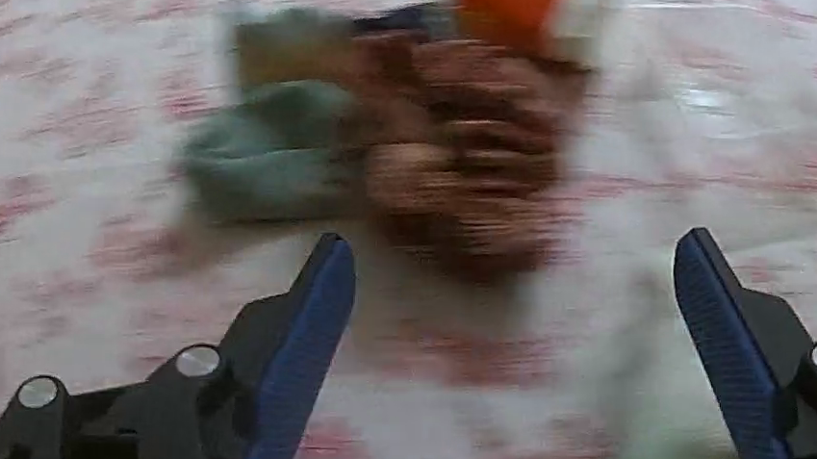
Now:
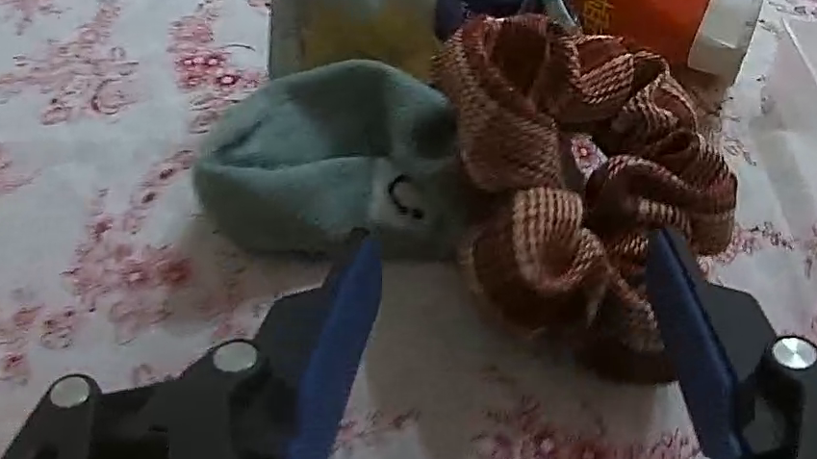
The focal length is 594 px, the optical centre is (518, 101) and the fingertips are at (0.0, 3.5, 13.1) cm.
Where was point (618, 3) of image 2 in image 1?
[486, 17]
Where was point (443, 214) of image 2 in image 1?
[359, 180]
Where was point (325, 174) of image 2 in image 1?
[274, 161]
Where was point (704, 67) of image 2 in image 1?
[554, 55]
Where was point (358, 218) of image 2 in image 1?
[303, 191]
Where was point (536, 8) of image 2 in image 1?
[412, 27]
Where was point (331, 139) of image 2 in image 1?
[278, 138]
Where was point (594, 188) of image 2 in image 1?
[454, 147]
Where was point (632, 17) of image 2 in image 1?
[500, 25]
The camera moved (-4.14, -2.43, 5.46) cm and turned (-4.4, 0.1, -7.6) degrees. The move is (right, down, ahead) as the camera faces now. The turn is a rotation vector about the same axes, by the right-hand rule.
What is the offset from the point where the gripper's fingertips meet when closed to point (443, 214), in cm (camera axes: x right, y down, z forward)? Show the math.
Same point in image 1: (359, 180)
Lens distortion: small
Without the rotation = (359, 180) rotated by (4.4, -0.1, 7.6) degrees = (353, 113)
Parallax in y = 113 - 214 = -101 px
Pixels from centre = 113 - 101 = 12 px
Depth = (focal length * move down - pixels from centre * move ahead) / parallax = (594 * (-2.43) - 12 * 5.46) / (-101) = (-1443.42 - 65.52) / (-101) = -1508.94 / (-101) = 14.9 cm
Right of the camera = (x - centre x) * depth / focal length = (443 - 518) * 14.9 / 594 = -1.9 cm
Down from the camera = (y - centre y) * depth / focal length = (214 - 101) * 14.9 / 594 = 2.8 cm
From the fingertips = (right, down, depth) - fingertips = (-1.9, 2.8, 14.9) - (0.0, 3.5, 13.1) = (-1.9, -0.7, 1.8) cm
Is that point where the fingertips would close? no
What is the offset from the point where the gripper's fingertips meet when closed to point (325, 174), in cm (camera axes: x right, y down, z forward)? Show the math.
Same point in image 1: (274, 161)
Lens distortion: small
Without the rotation = (274, 161) rotated by (4.4, -0.1, 7.6) degrees = (271, 83)
Parallax in y = 83 - 174 = -91 px
Pixels from centre = 83 - 101 = -18 px
Depth = (focal length * move down - pixels from centre * move ahead) / parallax = (594 * (-2.43) - (-18) * 5.46) / (-91) = (-1443.42 - (-98.28)) / (-91) = -1345.14 / (-91) = 14.8 cm
Right of the camera: about -5.0 cm
Down from the camera: about 1.9 cm
From the fingertips = (right, down, depth) - fingertips = (-5.0, 1.9, 14.8) - (0.0, 3.5, 13.1) = (-5.0, -1.6, 1.7) cm
Is that point where the fingertips would close? no
